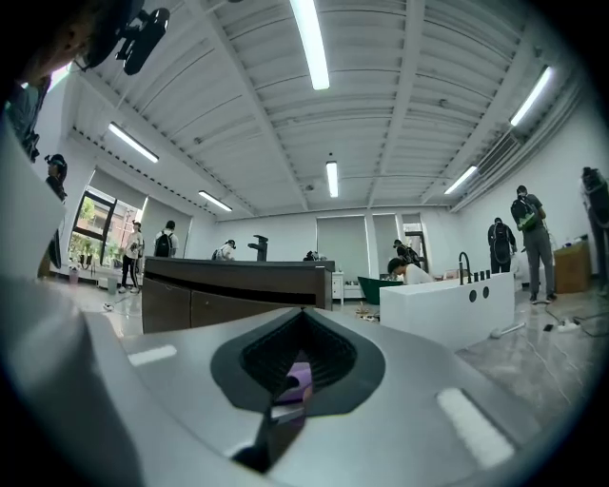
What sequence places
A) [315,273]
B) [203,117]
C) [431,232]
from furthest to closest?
[431,232] > [203,117] > [315,273]

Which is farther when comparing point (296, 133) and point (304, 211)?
point (304, 211)

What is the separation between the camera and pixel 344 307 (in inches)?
115.12

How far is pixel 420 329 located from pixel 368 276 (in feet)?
10.806

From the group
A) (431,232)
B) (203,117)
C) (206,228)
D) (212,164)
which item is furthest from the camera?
(206,228)

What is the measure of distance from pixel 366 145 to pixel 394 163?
860 mm

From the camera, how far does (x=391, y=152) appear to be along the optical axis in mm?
2171

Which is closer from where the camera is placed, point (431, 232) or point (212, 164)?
point (212, 164)

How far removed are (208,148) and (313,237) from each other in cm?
356.5

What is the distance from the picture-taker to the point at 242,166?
9.278 ft

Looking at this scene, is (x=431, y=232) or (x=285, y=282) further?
(x=431, y=232)

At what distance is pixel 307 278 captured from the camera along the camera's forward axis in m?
0.284

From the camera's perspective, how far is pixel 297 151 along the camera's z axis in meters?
2.496

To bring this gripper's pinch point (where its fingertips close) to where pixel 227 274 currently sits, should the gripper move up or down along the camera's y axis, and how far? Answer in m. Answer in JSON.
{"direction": "down", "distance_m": 0.043}

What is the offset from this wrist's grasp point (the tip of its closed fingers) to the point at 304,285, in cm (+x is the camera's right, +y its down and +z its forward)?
(0.7, 4.8, 17.5)

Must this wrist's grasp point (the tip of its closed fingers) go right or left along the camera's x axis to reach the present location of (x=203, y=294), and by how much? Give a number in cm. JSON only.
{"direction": "left", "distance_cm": 27.0}

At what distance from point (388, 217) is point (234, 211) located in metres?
5.241

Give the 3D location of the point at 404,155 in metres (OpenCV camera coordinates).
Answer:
(2.024, -1.614, 2.323)

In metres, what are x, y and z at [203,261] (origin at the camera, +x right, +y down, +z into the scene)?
(-0.284, 0.072, 0.353)

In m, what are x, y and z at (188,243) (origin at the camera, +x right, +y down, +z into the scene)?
(-3.914, 0.250, 4.126)

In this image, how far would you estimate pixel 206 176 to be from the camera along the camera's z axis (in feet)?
9.255

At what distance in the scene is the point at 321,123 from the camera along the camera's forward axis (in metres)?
1.902

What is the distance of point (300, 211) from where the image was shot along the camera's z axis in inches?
180.28

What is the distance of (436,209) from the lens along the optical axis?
12.166 ft

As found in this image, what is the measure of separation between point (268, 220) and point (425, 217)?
5.225 metres

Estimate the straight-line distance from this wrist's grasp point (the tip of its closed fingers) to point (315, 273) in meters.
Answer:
0.181

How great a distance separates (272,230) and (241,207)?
126.2cm
